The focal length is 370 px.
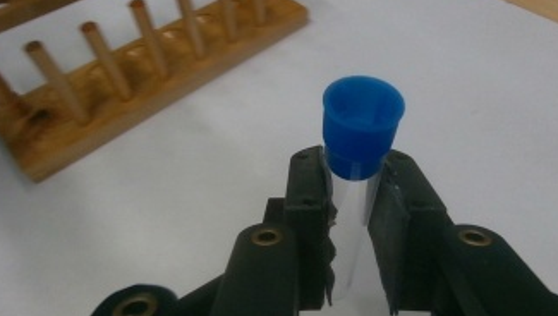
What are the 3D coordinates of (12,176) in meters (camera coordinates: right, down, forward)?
(-0.168, 0.012, 0.252)

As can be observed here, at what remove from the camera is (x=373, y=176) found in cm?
7.5

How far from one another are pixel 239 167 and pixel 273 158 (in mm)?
23

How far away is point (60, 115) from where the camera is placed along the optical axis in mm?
261

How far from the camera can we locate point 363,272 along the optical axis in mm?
195

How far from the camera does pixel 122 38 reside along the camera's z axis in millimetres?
333

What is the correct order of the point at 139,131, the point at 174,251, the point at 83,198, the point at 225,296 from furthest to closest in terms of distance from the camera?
the point at 139,131, the point at 83,198, the point at 174,251, the point at 225,296

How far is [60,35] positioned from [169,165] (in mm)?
188

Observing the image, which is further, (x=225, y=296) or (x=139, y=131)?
(x=139, y=131)

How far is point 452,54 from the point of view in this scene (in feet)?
0.962

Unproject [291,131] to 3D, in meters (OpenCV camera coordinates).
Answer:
(0.009, -0.018, 0.257)

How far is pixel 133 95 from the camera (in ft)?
0.877

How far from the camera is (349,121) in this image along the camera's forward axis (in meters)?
0.063

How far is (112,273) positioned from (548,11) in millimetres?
443

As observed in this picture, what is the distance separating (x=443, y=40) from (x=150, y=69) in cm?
23.7

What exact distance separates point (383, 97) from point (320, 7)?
0.311m

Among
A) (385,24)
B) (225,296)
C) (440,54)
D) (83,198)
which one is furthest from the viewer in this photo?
(385,24)

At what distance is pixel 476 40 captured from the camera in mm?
302

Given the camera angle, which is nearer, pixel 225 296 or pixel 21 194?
pixel 225 296

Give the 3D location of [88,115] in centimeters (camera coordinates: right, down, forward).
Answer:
(-12.3, -2.7, 25.4)

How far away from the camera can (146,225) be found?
22.2 cm

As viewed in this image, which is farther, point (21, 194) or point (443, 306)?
point (21, 194)

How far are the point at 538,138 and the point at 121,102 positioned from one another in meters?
0.285
